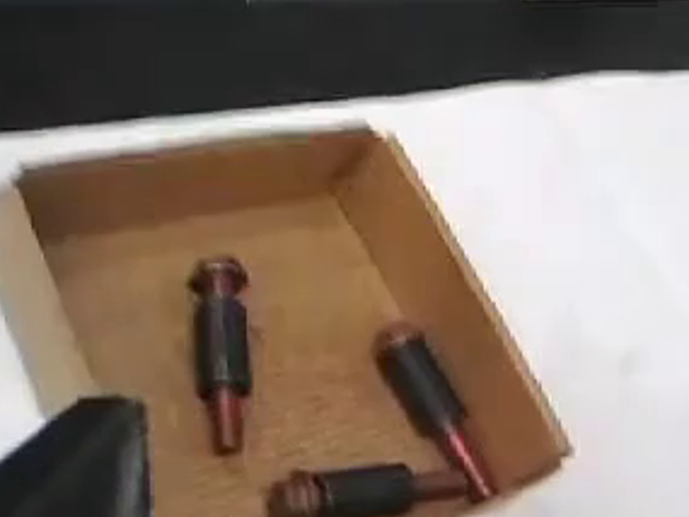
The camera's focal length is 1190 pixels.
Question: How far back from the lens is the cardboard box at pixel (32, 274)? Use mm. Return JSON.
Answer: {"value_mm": 372}

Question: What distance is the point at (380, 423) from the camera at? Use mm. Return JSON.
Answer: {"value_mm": 436}

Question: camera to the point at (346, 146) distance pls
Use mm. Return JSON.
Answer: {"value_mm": 463}

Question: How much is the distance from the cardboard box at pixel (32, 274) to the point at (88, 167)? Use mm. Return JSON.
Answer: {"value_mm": 47}

